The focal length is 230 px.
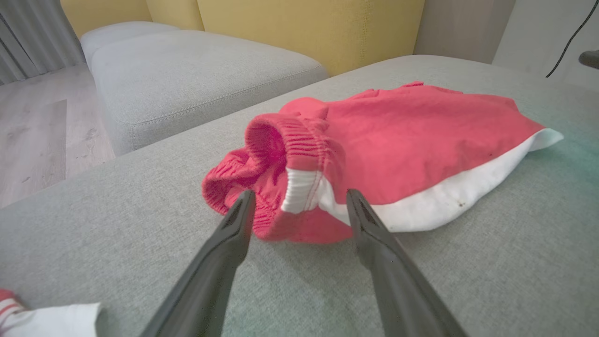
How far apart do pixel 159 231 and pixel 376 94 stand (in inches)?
8.91

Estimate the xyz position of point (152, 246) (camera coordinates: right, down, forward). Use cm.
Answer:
(-10.2, 4.7, 15.6)

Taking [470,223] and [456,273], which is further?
[470,223]

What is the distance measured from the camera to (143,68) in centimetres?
60.7

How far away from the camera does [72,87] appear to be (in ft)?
5.634

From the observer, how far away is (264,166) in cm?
14.3

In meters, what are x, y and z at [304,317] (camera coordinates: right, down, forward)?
(0.002, 0.074, 0.120)

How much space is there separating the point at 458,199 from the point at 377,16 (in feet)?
2.056

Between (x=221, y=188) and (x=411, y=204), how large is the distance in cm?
12.3

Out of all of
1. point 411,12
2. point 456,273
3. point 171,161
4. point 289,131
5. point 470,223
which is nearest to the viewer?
point 289,131

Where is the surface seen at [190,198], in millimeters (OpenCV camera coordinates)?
(-91, 16, 189)

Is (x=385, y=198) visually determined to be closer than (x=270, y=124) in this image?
No

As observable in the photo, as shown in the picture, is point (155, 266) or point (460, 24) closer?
point (155, 266)

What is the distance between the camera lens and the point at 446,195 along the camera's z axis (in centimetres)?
15.8

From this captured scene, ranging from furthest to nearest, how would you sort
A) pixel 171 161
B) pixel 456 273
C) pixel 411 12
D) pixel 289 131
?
1. pixel 411 12
2. pixel 171 161
3. pixel 456 273
4. pixel 289 131

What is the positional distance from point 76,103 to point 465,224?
212.3 centimetres

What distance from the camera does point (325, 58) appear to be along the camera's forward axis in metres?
0.714

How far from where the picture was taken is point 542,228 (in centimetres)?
16.1

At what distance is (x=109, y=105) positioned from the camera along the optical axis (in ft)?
1.664

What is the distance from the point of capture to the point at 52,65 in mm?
2259

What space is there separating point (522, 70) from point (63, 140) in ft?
6.555

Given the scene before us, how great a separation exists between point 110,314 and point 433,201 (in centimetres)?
20.8

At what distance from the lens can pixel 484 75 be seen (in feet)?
1.299
